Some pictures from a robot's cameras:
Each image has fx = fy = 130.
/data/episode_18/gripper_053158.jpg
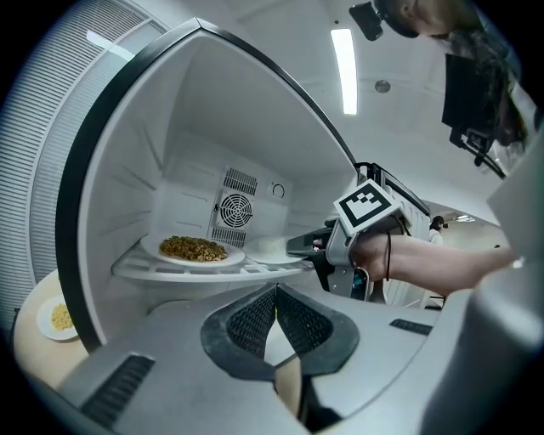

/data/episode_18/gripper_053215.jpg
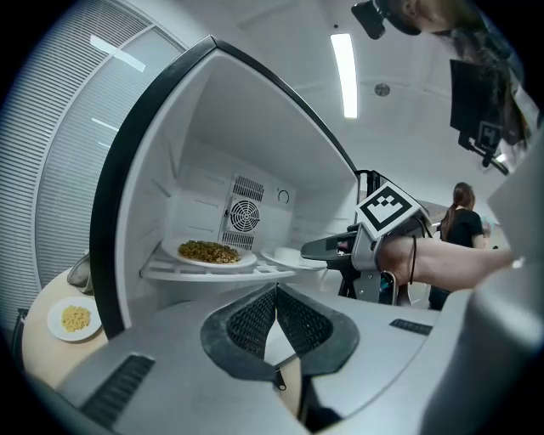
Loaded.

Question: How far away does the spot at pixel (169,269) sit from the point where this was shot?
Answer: 0.111 m

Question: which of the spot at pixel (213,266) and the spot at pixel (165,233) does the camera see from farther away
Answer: The spot at pixel (165,233)

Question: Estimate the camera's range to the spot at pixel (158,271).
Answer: 0.096 m

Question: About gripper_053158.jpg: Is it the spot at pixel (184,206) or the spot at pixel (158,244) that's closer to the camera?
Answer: The spot at pixel (158,244)

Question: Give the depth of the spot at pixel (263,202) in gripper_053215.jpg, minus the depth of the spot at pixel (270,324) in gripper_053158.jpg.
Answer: 0.278 m

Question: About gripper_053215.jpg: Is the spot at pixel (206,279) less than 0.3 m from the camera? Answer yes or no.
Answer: Yes

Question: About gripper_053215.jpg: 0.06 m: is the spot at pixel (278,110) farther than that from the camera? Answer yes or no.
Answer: Yes

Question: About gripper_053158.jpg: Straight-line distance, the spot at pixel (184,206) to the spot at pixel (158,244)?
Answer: 0.115 m

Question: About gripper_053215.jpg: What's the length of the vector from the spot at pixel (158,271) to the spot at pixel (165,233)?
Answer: 0.162 m

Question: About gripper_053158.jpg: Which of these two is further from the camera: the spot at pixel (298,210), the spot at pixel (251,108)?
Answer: The spot at pixel (298,210)

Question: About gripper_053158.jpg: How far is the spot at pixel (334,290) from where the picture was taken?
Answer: 0.143 m

